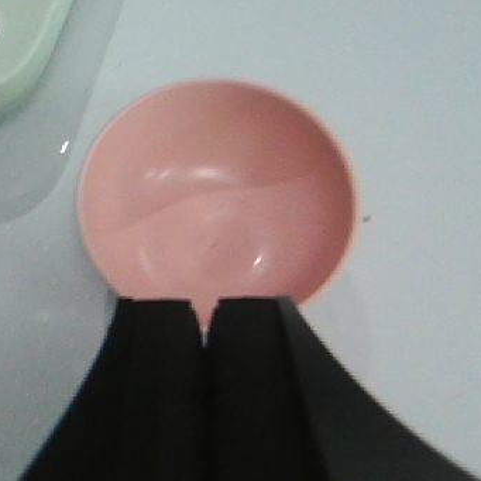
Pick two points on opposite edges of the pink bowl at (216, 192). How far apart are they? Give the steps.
Physical span ≈ 13.1 cm
Opposite edges: (82, 231), (348, 166)
Apparent span = √((348 - 82)² + (231 - 166)²) = 274 px
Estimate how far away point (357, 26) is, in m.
0.470
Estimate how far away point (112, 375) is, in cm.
9.1
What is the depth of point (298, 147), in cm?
36.4
